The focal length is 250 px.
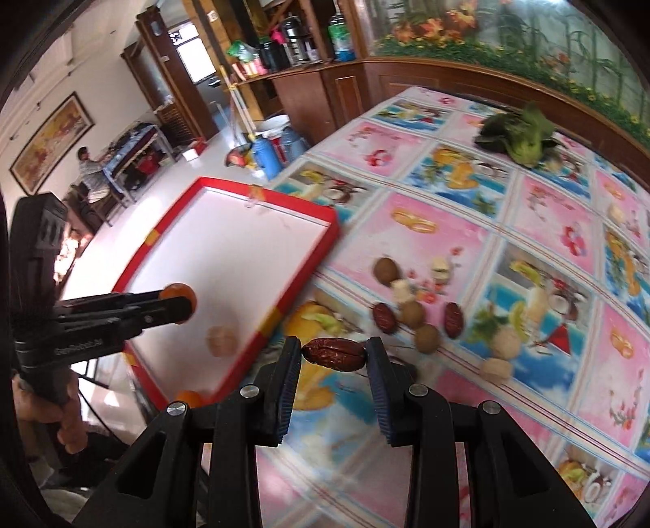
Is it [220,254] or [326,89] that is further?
[326,89]

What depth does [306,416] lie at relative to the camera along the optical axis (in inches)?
6.97

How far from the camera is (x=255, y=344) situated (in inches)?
7.78

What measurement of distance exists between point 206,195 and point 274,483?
38.9cm

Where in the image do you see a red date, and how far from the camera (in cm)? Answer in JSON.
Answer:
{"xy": [334, 354], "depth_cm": 11.6}

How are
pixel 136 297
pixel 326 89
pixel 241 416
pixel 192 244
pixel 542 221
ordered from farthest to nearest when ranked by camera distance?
pixel 326 89 > pixel 192 244 > pixel 542 221 > pixel 136 297 > pixel 241 416

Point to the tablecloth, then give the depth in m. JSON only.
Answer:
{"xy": [438, 228], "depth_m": 0.241}

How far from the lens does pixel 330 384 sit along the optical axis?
188mm

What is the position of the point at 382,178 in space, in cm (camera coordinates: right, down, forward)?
(6.6, -13.1, 30.2)

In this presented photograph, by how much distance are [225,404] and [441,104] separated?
0.59 meters

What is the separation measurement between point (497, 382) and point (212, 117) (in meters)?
4.05

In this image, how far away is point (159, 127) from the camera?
111.07 inches

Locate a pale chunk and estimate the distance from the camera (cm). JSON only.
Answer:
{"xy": [221, 341], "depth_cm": 19.6}

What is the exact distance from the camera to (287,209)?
28.5 cm

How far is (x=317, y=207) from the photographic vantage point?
25.3 centimetres

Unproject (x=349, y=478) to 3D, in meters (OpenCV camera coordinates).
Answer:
(0.013, 0.148, 0.143)

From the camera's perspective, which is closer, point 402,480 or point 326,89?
point 402,480

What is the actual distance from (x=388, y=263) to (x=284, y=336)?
0.11 metres

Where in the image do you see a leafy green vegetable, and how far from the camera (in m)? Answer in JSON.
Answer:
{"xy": [524, 140], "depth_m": 0.226}

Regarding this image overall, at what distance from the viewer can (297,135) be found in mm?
1425

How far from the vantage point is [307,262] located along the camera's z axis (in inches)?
8.87
